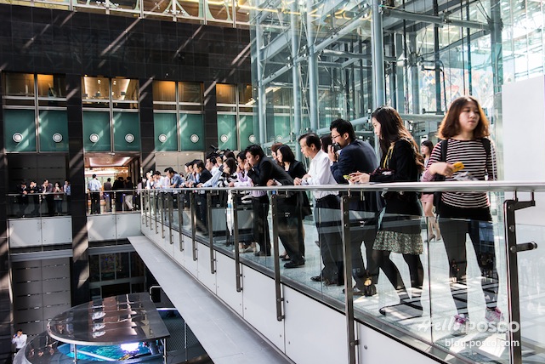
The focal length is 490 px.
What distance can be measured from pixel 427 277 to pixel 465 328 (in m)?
0.26

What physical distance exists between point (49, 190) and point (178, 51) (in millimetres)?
7722

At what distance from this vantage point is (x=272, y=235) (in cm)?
416

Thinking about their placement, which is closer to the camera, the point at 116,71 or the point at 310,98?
the point at 310,98

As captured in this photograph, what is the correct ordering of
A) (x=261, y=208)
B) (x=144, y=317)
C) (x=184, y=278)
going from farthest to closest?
(x=144, y=317) > (x=184, y=278) > (x=261, y=208)

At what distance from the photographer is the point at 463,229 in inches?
76.5

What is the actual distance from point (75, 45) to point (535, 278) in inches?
776

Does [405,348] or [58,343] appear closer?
[405,348]

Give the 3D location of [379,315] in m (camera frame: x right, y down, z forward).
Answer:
(0.58, 0.73, 2.66)

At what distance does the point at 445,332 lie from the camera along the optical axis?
2161 mm

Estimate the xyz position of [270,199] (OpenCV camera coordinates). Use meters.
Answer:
(-0.01, 0.14, 4.07)

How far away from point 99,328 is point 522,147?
29.3 feet

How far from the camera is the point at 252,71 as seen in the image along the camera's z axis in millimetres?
15215

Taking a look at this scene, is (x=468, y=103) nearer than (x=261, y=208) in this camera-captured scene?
Yes

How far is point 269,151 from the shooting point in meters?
14.4

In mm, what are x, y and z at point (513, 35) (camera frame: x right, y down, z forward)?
(3991, -2424, 8101)

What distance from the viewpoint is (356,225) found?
2.81 meters

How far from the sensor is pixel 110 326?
9.96 meters

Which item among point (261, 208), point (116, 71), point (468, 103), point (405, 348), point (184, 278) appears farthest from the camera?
point (116, 71)

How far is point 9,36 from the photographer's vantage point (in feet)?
58.1

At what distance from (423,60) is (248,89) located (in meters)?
13.8

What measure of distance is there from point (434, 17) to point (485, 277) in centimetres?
780

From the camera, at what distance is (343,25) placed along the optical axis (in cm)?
977
